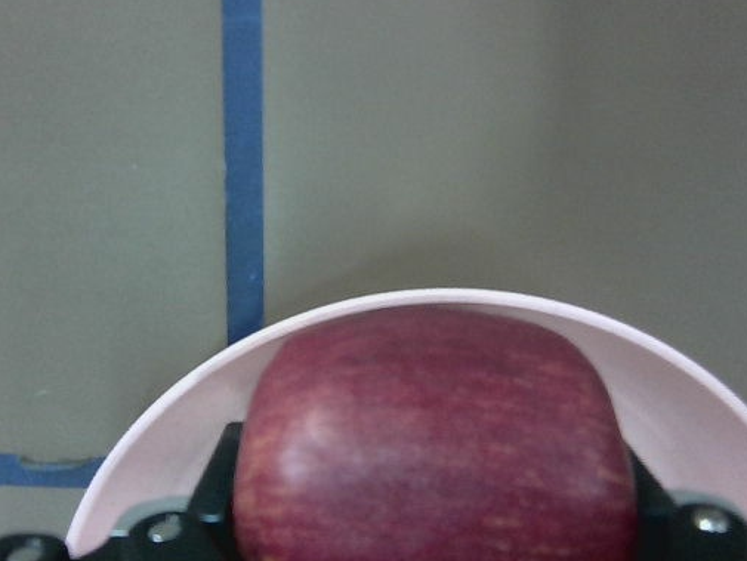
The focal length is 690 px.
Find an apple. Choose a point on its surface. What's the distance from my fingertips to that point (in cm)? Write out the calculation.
Where the fingertips would meet: at (415, 454), depth: about 15.9 cm
Apple: at (434, 472), depth: about 11.0 cm
Ahead = object depth - fingertip depth = 11.0 - 15.9 = -4.9 cm
Right of the fingertips: about -0.1 cm
Down from the fingertips: about -0.9 cm
Distance = sqrt(ahead^2 + right^2 + down^2) = sqrt((-4.9)^2 + (-0.1)^2 + (-0.9)^2) = 5.0 cm
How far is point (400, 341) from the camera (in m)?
0.12
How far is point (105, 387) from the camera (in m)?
0.19
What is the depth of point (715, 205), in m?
0.18
